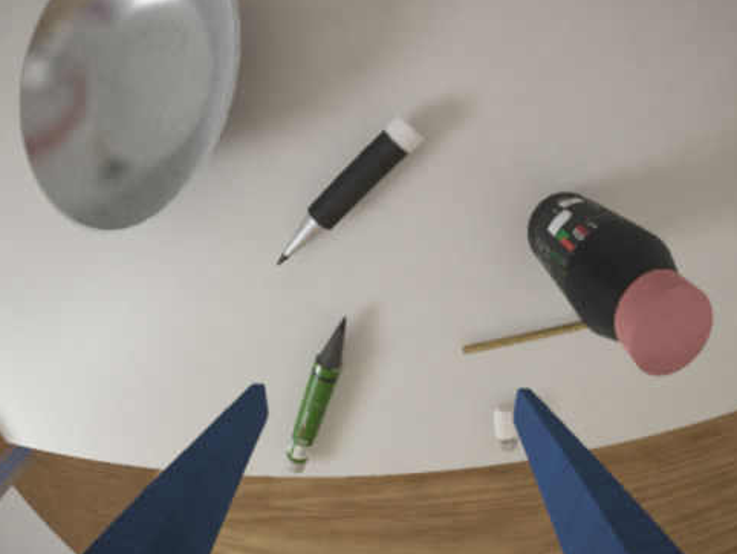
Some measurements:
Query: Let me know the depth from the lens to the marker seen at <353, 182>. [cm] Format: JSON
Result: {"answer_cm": 18.6}
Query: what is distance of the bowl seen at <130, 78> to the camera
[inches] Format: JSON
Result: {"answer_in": 7.6}
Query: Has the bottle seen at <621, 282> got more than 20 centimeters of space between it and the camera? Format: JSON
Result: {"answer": false}
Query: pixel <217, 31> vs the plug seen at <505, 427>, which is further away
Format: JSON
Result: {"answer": "plug seen at <505, 427>"}
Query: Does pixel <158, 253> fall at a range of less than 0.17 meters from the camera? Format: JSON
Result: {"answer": false}
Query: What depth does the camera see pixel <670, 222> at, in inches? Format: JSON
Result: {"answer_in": 7.0}
